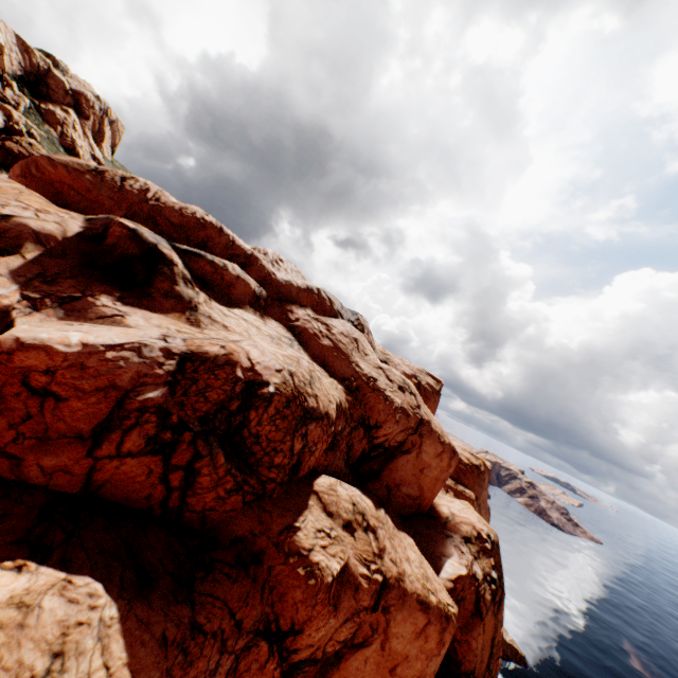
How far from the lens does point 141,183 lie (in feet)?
99.7

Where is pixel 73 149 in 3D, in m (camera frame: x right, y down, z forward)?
(-54.21, -38.63, 69.25)

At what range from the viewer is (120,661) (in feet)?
34.7

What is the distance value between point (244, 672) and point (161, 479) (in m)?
9.26

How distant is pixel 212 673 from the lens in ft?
45.5

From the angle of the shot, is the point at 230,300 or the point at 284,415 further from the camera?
the point at 230,300

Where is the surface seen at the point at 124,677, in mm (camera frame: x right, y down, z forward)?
(-6630, 10460, 10477)

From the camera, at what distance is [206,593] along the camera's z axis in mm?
14711

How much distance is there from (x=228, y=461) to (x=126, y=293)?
1258cm

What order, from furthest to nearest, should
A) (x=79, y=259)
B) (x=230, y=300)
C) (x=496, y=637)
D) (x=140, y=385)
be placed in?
(x=496, y=637), (x=230, y=300), (x=79, y=259), (x=140, y=385)

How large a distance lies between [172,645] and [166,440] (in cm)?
745

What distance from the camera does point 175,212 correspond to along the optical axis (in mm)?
29188

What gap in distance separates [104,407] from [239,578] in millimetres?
10326

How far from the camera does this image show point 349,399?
1155 inches

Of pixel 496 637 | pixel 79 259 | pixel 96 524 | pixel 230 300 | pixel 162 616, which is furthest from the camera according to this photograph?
pixel 496 637

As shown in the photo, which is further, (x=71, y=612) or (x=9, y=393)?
(x=9, y=393)

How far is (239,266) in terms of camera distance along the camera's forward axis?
3089cm

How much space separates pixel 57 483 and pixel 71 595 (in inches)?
218

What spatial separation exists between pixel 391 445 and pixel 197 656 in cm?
2083

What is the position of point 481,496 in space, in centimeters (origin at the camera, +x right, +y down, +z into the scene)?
(2276, 2513, 5416)

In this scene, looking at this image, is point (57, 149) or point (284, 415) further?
point (57, 149)

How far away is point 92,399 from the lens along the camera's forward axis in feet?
48.7

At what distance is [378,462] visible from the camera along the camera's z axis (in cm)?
3234
